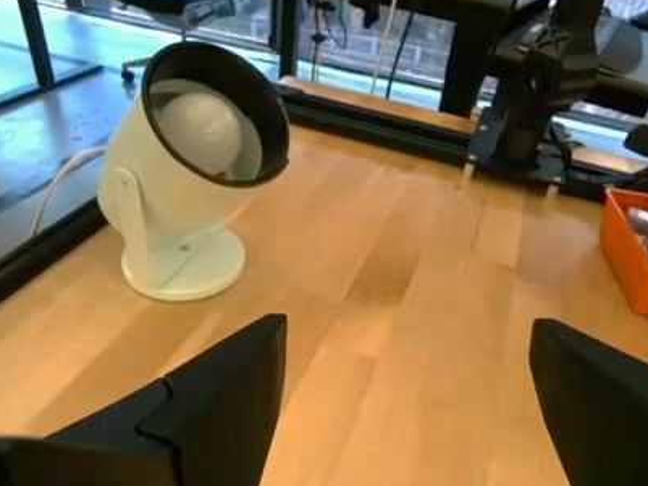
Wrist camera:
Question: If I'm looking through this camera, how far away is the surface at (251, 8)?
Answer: Roughly 331.7cm from the viewpoint.

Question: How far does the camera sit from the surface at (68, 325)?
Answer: It's 40.6cm away.

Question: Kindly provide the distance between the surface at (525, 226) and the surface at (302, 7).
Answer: I get 189.2cm.

